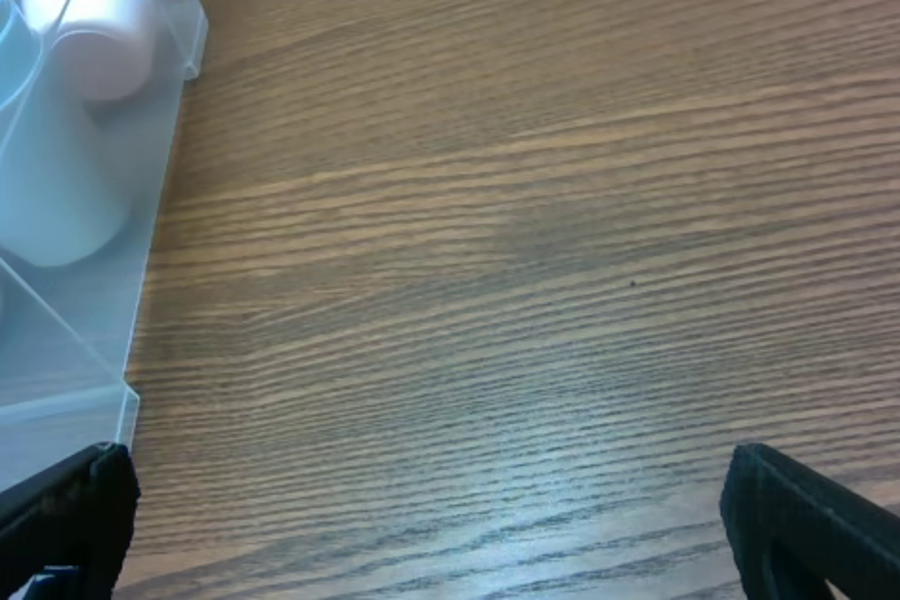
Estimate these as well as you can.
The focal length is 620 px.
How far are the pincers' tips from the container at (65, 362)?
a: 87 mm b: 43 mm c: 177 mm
c

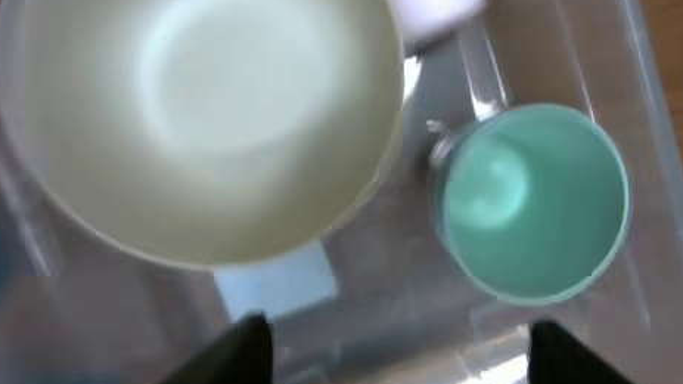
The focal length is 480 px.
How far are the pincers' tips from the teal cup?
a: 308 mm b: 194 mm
b

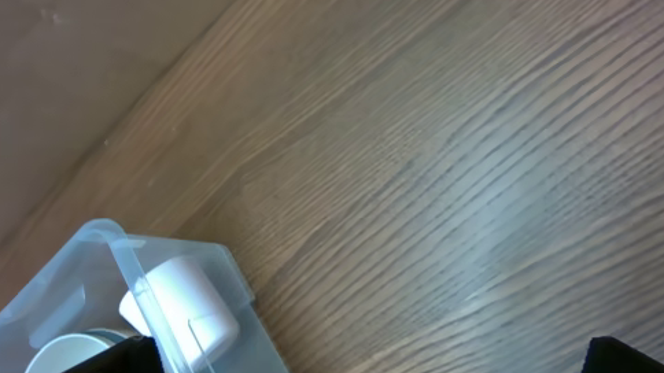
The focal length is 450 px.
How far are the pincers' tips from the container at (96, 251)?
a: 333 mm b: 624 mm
a

